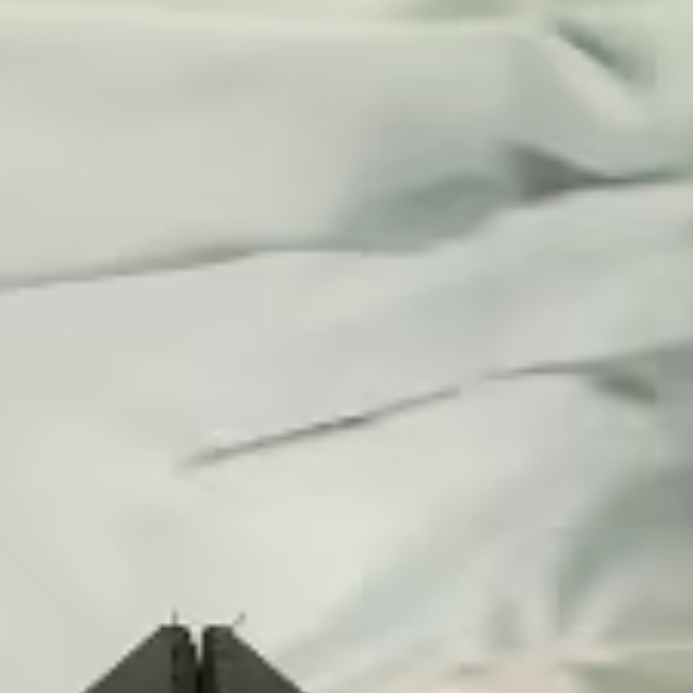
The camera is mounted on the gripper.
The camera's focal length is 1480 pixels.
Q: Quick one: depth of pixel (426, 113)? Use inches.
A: Depth: 13.4 inches.
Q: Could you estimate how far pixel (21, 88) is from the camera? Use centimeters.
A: Approximately 27.9 centimeters.
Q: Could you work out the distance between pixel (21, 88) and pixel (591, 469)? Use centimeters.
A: That's roughly 19.3 centimeters.
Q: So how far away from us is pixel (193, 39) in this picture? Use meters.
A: Pixel (193, 39) sits about 0.299 meters away.
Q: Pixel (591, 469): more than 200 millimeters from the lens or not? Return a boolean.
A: true
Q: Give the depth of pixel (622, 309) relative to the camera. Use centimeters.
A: Approximately 39.4 centimeters.
